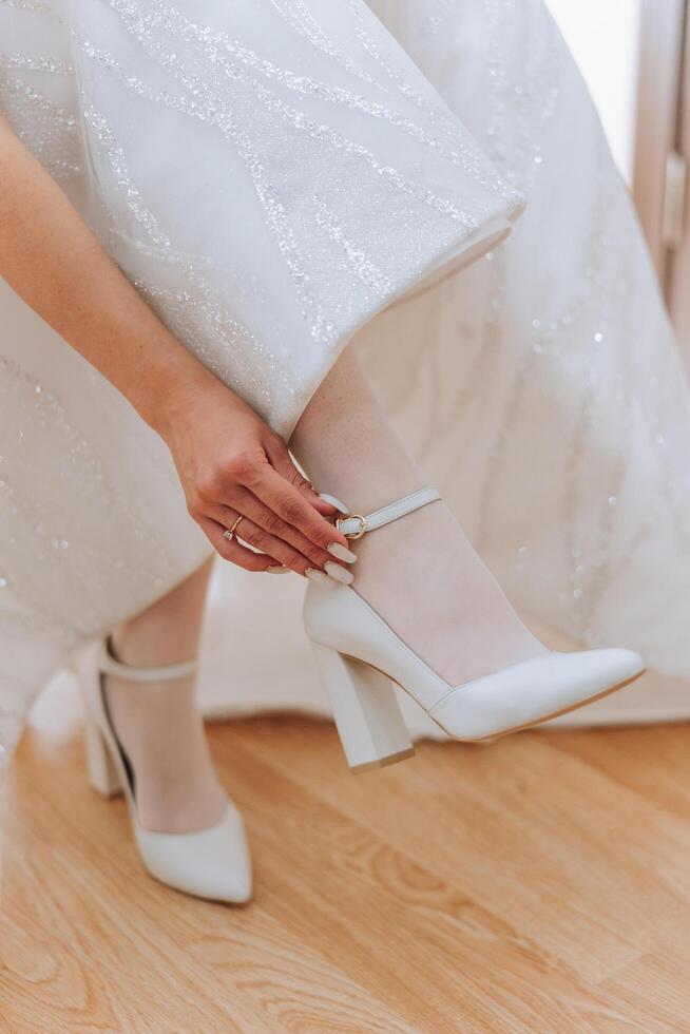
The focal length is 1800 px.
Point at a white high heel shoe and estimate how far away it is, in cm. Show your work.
Location: (453, 707)
Edge pixels: (307, 634), (620, 688)
Apparent size = sqrt((620 - 307)^2 + (688 - 634)^2) = 318 px
Actual size ≈ 22.0 cm
Depth = focal length * actual size / apparent size = 1800 * 22.0 / 318 = 124.5 cm
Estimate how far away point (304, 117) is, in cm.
119.9
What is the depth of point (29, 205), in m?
1.209
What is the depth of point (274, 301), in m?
1.179
